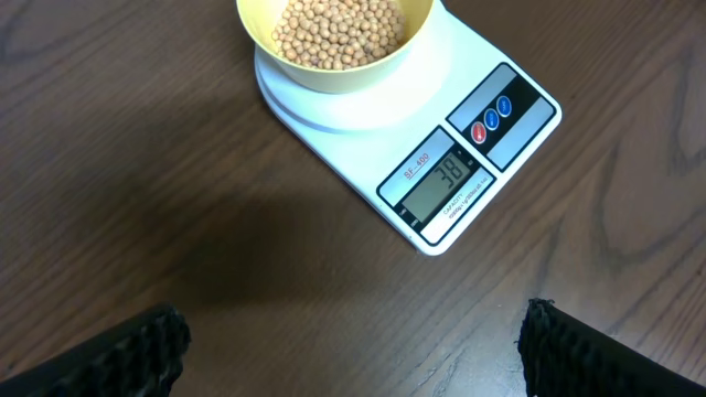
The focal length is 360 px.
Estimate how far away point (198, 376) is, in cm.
22.6
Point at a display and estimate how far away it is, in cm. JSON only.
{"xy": [445, 180], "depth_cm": 24.6}
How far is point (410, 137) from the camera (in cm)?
25.1
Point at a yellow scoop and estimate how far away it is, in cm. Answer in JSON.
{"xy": [376, 71], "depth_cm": 20.5}
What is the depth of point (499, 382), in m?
0.227
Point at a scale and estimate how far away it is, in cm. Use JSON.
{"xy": [427, 138], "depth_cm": 25.2}
